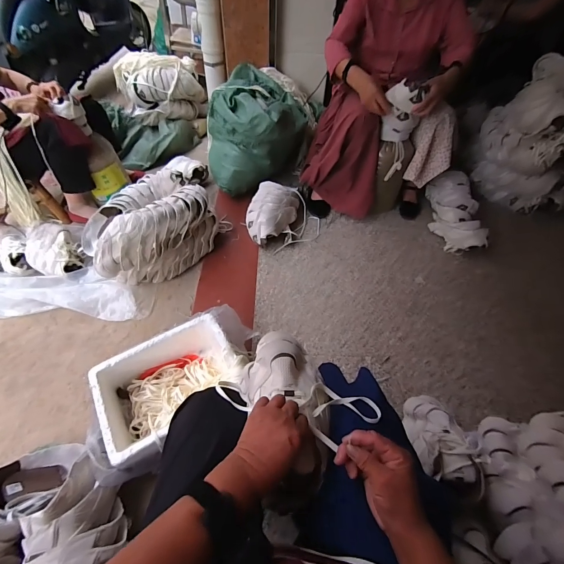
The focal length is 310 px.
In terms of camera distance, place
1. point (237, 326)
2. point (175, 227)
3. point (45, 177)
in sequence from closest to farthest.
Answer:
point (237, 326) < point (175, 227) < point (45, 177)

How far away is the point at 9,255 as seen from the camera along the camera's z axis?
1.195 m

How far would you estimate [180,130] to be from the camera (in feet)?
5.634

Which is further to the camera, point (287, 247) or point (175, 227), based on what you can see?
point (287, 247)

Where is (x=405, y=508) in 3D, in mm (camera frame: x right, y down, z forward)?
(138, 252, 348)

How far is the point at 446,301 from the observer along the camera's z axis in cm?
111.2

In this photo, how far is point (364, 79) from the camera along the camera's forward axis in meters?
1.055

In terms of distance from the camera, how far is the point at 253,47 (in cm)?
153.4

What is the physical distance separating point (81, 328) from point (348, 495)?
3.412 feet

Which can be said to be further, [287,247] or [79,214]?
[79,214]

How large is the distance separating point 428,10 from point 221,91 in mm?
821

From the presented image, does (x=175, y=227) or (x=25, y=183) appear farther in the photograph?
(x=25, y=183)

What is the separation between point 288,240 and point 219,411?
866mm

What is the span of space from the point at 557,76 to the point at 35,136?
6.572 feet

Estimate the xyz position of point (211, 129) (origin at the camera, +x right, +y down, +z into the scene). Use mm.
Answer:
(-305, -661, 1352)

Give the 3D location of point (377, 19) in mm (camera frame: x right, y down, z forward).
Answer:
(352, -971, 1154)

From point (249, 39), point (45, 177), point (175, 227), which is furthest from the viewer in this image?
point (249, 39)

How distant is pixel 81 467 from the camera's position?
26.97 inches

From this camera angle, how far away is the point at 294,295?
3.699ft

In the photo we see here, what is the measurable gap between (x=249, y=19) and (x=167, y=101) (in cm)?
57.6

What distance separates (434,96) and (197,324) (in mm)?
1075

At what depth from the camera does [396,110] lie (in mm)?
1099

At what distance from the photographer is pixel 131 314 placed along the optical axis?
109.8 centimetres
